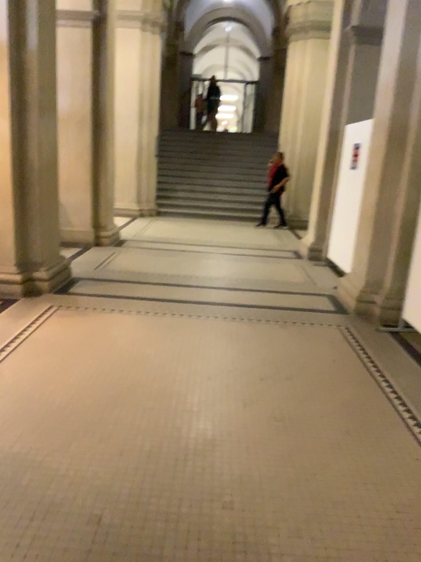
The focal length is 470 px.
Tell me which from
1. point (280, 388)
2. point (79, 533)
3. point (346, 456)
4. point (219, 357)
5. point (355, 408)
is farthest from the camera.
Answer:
point (219, 357)

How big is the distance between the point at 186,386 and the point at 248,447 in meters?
0.71

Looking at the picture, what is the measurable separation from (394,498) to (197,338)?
205cm

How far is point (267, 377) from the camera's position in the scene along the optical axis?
10.5ft

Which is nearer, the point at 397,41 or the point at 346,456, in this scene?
the point at 346,456

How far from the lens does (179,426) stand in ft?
8.41

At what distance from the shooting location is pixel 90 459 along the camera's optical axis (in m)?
2.23

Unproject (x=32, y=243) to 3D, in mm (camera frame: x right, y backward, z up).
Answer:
(-1729, -4605, 304)

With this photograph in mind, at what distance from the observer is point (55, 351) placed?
11.1 feet

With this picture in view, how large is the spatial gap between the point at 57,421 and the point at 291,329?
2334 mm

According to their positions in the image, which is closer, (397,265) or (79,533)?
(79,533)

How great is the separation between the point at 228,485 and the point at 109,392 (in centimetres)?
103

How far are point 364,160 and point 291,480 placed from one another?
129 inches

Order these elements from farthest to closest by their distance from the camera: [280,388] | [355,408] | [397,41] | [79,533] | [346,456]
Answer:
[397,41], [280,388], [355,408], [346,456], [79,533]

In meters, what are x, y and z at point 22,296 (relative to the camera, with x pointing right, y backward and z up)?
(-1.80, -4.51, -0.21)

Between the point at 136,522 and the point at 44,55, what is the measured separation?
409 centimetres

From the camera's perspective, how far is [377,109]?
432cm

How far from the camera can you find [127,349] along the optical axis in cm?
353

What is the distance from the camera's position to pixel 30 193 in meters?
4.50

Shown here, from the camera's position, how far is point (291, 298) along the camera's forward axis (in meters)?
5.00

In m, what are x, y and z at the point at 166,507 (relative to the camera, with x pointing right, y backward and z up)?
(-0.18, -1.95, -0.96)

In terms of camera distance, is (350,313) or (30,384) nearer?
(30,384)

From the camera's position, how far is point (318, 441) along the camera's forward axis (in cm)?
251
